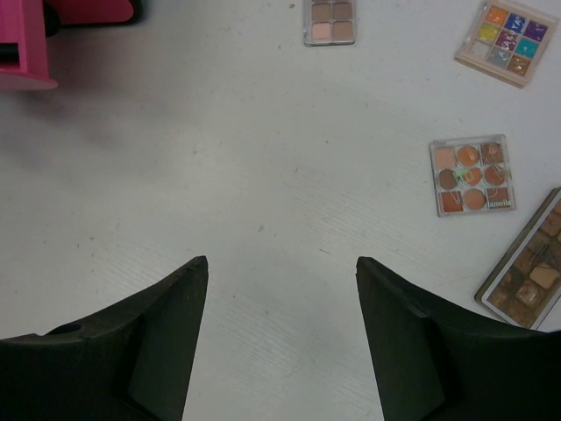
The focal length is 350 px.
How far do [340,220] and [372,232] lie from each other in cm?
3.1

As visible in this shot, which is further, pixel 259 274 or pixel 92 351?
pixel 259 274

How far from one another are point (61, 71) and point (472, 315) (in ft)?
1.44

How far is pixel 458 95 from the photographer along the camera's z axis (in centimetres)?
32.8

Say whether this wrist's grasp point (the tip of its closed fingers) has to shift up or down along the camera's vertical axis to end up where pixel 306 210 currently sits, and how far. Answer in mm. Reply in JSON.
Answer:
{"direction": "up", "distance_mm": 26}

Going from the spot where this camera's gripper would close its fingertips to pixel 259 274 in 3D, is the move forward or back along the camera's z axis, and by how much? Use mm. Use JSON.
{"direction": "forward", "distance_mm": 173}

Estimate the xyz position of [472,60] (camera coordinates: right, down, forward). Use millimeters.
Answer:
(180, -146, 328)

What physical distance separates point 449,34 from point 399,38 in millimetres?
49

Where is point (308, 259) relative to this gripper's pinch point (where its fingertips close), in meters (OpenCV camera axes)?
(0.024, 0.019, 0.171)

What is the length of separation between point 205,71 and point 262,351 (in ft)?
0.92

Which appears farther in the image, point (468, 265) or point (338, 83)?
point (338, 83)

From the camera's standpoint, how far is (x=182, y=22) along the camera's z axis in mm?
362

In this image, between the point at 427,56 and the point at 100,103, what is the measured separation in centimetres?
33.6

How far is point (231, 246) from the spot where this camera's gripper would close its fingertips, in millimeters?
185

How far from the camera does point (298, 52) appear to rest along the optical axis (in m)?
0.35

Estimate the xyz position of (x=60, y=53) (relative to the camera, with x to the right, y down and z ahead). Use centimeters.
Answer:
(-24.2, -17.2, 36.9)

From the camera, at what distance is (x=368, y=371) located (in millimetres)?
303

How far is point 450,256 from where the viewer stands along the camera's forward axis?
31.0cm

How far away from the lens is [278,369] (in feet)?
1.01

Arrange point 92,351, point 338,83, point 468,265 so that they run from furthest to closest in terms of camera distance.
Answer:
point 338,83 > point 468,265 > point 92,351

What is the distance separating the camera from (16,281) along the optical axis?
0.34m

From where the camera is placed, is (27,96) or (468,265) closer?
(468,265)

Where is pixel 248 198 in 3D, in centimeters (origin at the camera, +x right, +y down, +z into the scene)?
(-3.5, -1.4, 33.1)

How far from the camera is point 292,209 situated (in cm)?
32.7

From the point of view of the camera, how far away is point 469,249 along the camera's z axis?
12.18 inches

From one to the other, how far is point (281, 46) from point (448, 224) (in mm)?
238

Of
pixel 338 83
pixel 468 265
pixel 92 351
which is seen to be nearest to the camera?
pixel 92 351
